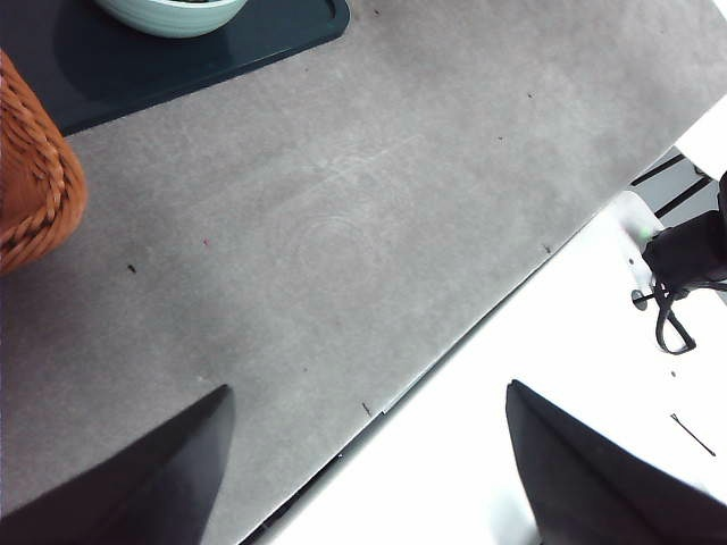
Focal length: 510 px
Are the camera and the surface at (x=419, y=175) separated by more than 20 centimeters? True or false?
True
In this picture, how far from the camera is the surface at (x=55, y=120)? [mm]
283 millimeters
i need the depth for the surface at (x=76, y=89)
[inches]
11.7 inches
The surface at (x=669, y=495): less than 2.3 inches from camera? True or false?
False
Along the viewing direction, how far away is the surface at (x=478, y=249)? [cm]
40.5 centimeters
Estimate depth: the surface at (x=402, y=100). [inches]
16.5 inches
